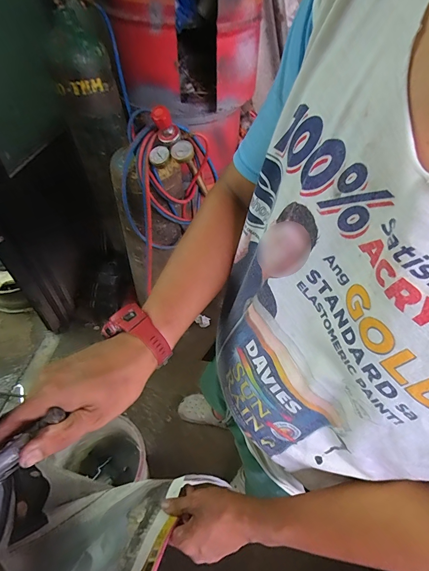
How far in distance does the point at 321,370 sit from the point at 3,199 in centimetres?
128.6

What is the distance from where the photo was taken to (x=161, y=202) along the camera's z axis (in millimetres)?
1154

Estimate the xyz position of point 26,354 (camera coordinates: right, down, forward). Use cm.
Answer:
(-90.8, 33.2, 154.0)

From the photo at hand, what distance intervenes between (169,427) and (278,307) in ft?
3.759

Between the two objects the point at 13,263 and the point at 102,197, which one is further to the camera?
the point at 102,197

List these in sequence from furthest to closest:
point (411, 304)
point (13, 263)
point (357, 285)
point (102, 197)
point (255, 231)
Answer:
1. point (102, 197)
2. point (13, 263)
3. point (255, 231)
4. point (357, 285)
5. point (411, 304)

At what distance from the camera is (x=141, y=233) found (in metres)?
1.196

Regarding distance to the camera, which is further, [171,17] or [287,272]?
[171,17]

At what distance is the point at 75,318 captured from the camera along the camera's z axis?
1.628 meters

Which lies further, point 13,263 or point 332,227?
point 13,263

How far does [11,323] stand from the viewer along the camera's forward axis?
5.308 feet

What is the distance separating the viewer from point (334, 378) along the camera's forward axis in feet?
0.905

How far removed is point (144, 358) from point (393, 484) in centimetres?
28.1

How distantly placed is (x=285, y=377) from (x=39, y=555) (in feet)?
1.537

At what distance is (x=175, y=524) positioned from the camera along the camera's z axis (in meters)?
0.451

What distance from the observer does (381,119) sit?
19.9cm

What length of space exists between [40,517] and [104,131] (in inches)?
49.57

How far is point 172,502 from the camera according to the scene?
476 mm

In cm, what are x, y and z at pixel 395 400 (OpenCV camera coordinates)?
(12.6, 8.0, 22.3)

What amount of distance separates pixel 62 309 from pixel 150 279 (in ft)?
1.880

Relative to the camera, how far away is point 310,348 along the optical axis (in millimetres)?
294

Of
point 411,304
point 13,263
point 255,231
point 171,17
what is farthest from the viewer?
point 13,263

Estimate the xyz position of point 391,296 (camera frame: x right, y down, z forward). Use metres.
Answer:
(0.111, 0.007, 0.202)
